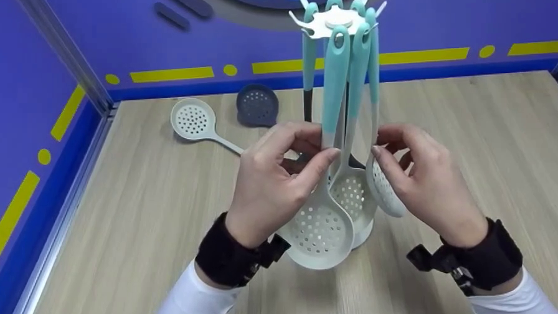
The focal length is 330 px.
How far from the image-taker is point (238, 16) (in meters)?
0.726

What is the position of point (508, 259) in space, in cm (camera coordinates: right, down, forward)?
(24.9, 11.1, 35.8)

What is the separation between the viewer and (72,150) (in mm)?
803

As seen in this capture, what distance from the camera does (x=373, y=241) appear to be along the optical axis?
59.5 cm

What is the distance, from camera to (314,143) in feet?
1.216

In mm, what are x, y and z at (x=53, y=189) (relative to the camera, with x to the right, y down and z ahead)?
(-503, 72, 742)

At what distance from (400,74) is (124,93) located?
0.737 meters

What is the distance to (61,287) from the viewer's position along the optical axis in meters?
0.603

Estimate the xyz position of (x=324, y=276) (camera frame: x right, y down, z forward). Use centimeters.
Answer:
(7.8, 20.5, 56.9)

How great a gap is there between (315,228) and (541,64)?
78.4cm

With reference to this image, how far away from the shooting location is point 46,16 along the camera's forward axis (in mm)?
701

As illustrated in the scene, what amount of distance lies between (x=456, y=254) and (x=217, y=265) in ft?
0.880

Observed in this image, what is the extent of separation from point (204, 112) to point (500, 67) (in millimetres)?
756

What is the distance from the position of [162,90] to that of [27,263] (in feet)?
1.608

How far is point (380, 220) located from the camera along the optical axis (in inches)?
24.39

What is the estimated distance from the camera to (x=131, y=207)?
27.16 inches

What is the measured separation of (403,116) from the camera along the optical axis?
30.28 inches
